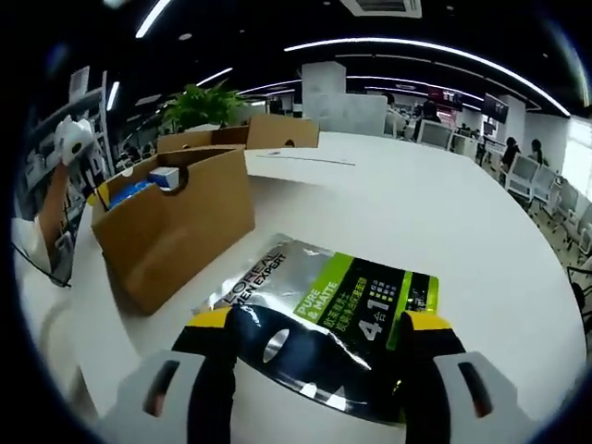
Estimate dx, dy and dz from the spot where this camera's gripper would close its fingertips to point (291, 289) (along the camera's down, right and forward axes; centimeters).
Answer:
(-0.6, -2.7, 1.8)

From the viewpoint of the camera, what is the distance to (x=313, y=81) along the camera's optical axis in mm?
4344

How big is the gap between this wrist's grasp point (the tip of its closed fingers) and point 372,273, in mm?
52

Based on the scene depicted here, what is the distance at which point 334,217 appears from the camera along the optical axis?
9.30 inches

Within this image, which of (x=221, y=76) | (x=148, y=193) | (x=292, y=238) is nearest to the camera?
(x=148, y=193)

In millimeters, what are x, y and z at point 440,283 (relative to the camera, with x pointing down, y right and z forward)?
(51, 114, 141)

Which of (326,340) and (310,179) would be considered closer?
(326,340)

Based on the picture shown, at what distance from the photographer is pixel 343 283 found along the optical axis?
0.150 meters

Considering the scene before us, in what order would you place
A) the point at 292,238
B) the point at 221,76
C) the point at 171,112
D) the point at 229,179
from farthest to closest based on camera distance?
the point at 221,76 > the point at 171,112 > the point at 292,238 > the point at 229,179

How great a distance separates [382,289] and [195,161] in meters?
0.262

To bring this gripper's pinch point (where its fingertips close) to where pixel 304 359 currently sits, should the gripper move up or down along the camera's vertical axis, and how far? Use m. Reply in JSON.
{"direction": "down", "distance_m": 0.026}

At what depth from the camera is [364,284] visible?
14.8 centimetres

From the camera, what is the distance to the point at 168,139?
315 millimetres

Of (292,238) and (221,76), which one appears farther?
(221,76)

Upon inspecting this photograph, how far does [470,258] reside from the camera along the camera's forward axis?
6.33 inches

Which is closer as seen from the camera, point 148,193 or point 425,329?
point 425,329

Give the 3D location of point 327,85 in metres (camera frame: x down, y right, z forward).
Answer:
(-3.845, 0.437, 4.343)

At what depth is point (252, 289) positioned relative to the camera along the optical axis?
145mm

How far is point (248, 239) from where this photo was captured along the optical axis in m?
0.204

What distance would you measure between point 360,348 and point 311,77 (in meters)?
5.911

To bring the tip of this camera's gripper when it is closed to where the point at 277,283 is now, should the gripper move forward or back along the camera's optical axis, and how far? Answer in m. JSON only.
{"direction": "forward", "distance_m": 0.023}

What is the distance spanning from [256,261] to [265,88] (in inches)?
236.58

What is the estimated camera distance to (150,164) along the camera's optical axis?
0.935ft

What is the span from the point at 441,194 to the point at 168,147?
0.569 meters

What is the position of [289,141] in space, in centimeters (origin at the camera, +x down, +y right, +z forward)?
(-10.9, -2.9, 23.4)

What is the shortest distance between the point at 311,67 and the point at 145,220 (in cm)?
595.3

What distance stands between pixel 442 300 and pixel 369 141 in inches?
31.05
